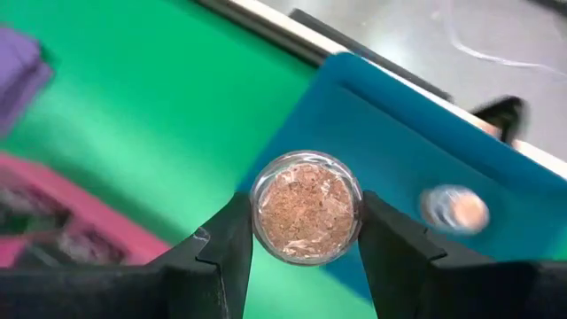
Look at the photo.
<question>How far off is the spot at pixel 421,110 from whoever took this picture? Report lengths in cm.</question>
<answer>29.0</answer>
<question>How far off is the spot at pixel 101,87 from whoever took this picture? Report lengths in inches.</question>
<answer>14.6</answer>
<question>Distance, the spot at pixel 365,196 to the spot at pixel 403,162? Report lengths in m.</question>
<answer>0.252</answer>
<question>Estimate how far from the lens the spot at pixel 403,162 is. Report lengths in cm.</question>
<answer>32.9</answer>
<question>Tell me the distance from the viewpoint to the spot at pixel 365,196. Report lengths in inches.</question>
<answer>4.0</answer>
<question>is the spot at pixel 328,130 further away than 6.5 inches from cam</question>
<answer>yep</answer>
